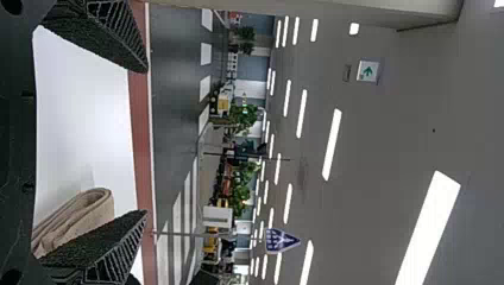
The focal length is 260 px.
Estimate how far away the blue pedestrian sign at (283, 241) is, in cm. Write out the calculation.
Real size ≈ 48.3 cm
Edge pixels: (266, 241), (300, 241)
Size in the image = 300 - 266 = 34 px
Distance = focal length * real size / size in the image = 260 * 48.3 / 34 = 369.4 cm
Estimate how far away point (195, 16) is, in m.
5.419
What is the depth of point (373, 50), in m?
3.292
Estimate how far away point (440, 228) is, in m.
2.026
